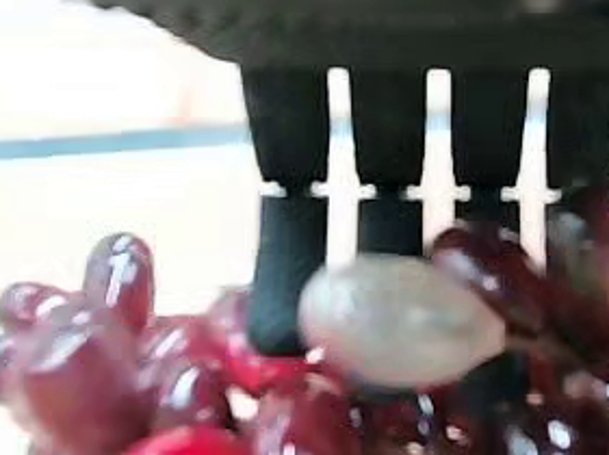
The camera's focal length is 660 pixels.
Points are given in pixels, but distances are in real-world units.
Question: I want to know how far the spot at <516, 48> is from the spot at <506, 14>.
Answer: 0.9 cm

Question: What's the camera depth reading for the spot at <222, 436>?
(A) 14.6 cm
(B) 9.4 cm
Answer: B

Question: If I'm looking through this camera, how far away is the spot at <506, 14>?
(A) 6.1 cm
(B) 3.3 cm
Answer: A

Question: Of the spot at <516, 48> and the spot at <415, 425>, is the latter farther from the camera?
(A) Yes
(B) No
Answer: A

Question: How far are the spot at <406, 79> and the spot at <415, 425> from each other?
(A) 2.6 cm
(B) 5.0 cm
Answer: B

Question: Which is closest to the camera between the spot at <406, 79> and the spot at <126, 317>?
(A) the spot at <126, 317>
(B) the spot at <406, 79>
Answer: B

